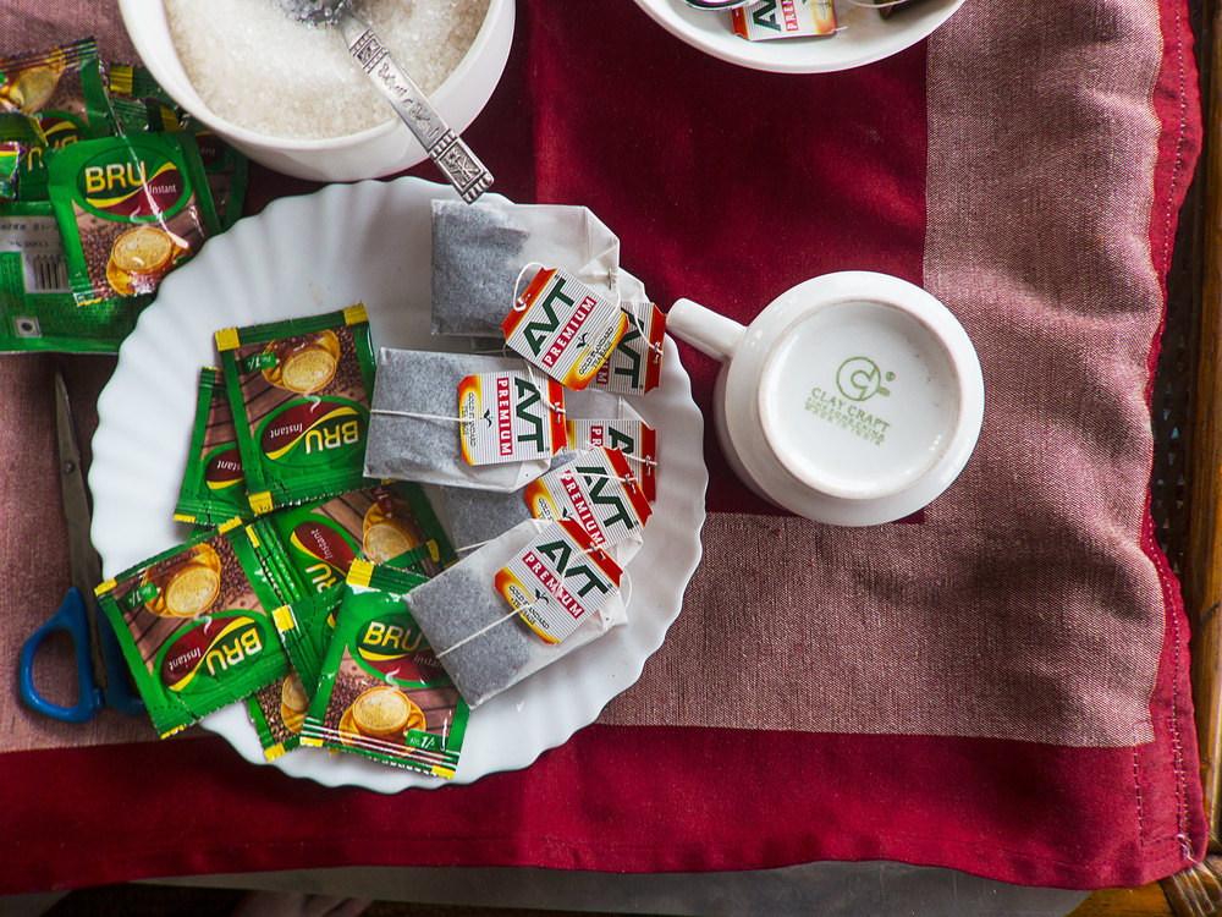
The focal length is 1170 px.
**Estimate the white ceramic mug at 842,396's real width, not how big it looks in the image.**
73 millimetres

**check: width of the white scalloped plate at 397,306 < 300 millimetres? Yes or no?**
yes

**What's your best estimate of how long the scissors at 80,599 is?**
119 millimetres

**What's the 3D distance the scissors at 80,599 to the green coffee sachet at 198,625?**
46 millimetres

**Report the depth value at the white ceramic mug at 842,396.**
343 millimetres

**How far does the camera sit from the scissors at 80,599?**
394 millimetres

